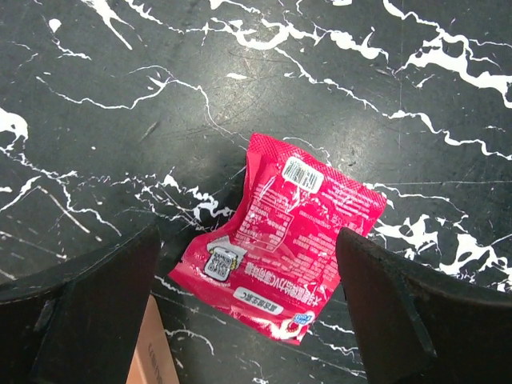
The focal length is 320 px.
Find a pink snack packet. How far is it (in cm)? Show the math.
Location: (266, 268)
Edges: (232, 316), (323, 164)
Size in pixels = sqrt((323 - 232)^2 + (316 - 164)^2) = 177 px
Physical size: about 10.1 cm
Distance = focal length * physical size / size in pixels = 320 * 10.1 / 177 = 18.3 cm
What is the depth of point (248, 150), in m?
0.17
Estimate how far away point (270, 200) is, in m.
0.17
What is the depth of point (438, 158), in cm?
18.2
